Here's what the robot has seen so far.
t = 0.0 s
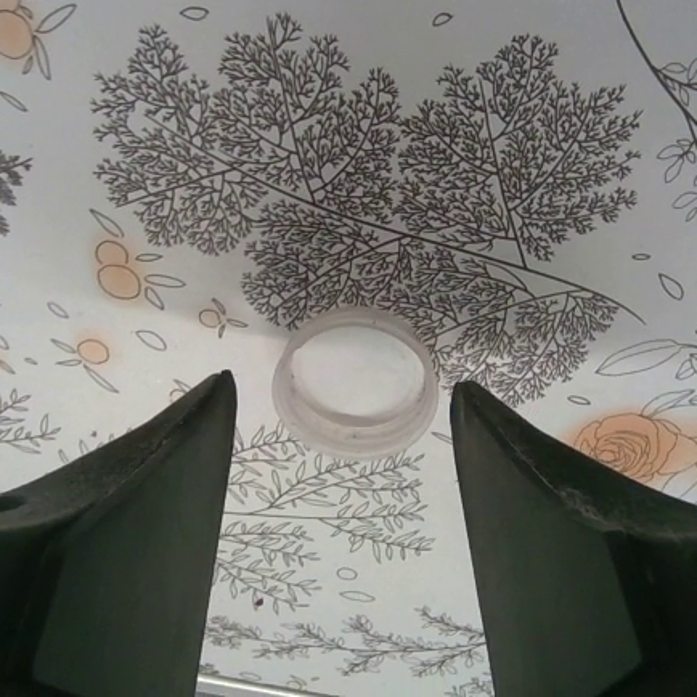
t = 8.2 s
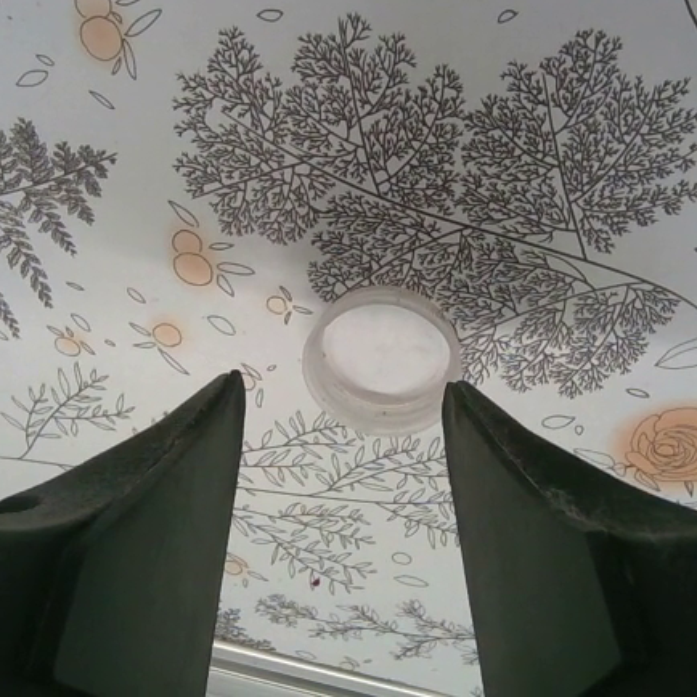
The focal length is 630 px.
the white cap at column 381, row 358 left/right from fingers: right by 10 mm
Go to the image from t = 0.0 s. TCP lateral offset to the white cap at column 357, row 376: right by 4 mm
